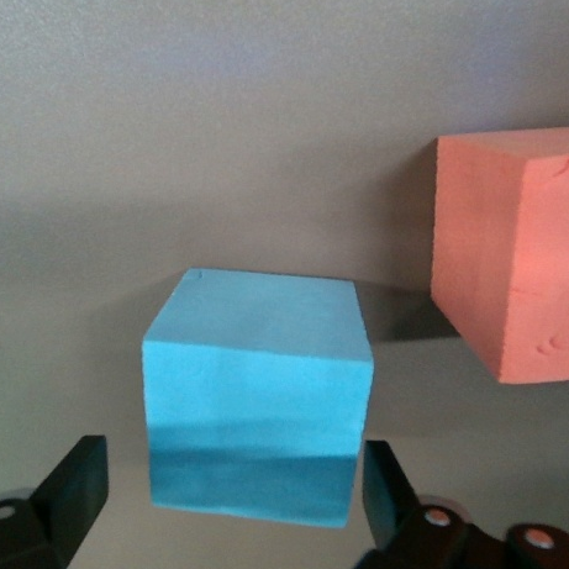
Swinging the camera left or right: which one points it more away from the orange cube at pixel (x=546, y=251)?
left
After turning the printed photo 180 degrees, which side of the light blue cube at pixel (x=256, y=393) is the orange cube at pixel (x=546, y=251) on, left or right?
left
